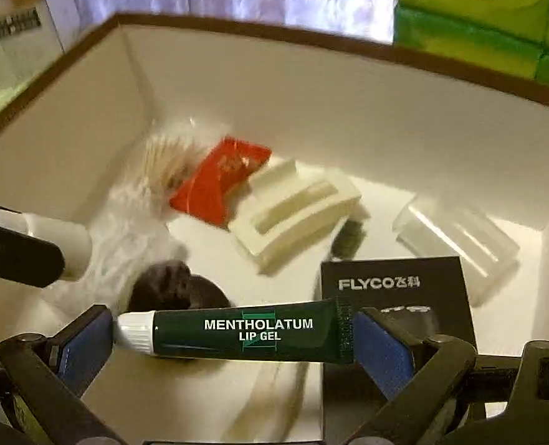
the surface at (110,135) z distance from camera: 350 millimetres
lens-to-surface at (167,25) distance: 306 millimetres
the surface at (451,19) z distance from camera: 338 millimetres
